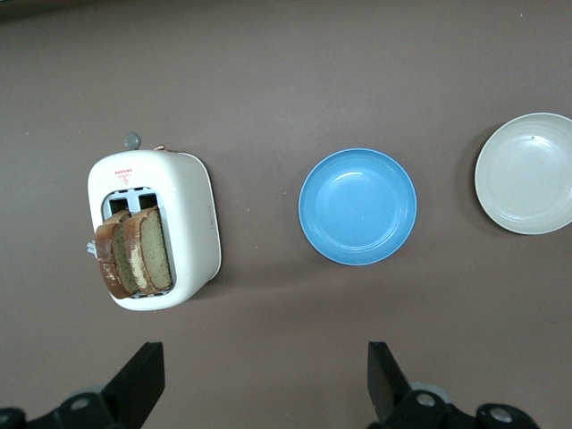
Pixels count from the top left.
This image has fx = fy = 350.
**Question:** For the quickest grab of the toaster at (136, 180), should the gripper parked at the left or right edge of the picture be used?
**Answer:** Left.

**Question:** If the image is covered over from the top downward, is the toaster at (136, 180) hidden before the bread slice at (147, 258)?
**Answer:** Yes.

